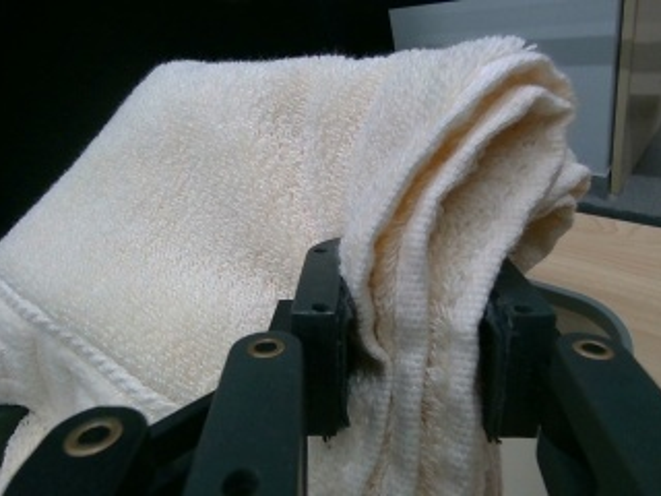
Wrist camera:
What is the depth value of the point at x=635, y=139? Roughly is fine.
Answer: 131 centimetres
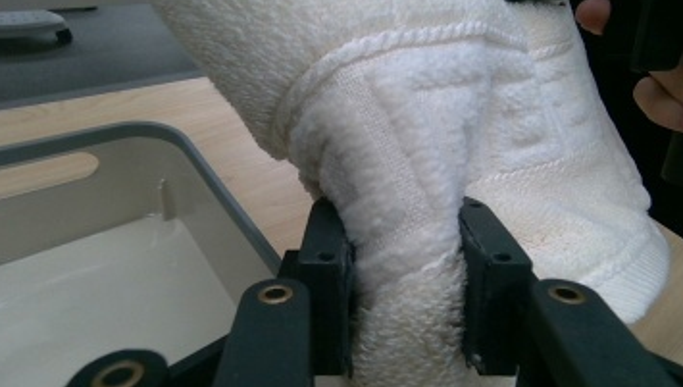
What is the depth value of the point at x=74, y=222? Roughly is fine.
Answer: 31 centimetres
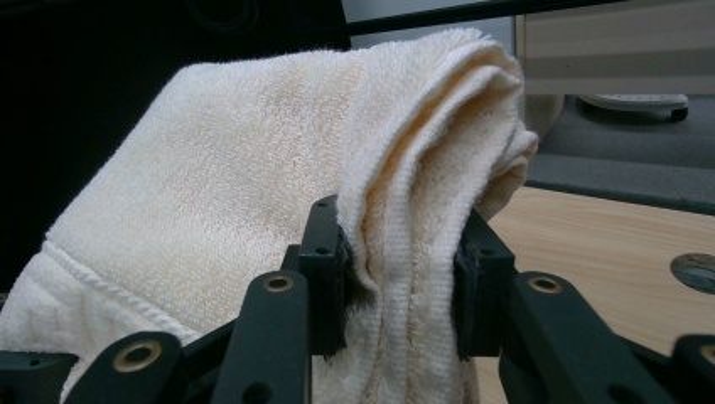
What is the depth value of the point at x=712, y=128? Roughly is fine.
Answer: 138 centimetres
